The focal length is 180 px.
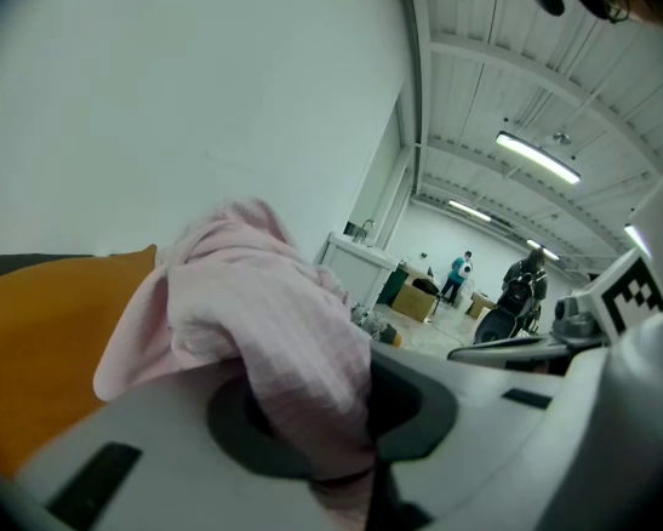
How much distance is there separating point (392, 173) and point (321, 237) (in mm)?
2020

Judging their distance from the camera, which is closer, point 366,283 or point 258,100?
point 258,100

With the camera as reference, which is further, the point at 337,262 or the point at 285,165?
the point at 337,262

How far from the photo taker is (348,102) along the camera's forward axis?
68.1cm

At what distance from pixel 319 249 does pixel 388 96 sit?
1209 millimetres

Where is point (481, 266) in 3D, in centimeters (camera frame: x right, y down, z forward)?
(354.6, 6.5, 362.3)

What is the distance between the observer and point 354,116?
78.1 cm

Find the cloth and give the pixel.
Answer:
(252, 304)

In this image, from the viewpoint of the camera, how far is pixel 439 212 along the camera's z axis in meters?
3.804

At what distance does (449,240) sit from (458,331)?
2.225 metres

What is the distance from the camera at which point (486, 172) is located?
2182 mm

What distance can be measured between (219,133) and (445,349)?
8.176ft

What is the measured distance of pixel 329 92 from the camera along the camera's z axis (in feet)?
1.825

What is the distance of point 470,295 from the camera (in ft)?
12.486

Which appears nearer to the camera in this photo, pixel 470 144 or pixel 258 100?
pixel 258 100

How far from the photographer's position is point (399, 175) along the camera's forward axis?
2.401 m

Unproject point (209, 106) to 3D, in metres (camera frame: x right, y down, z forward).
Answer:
(-0.286, -0.365, 0.285)

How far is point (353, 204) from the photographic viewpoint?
127.9cm
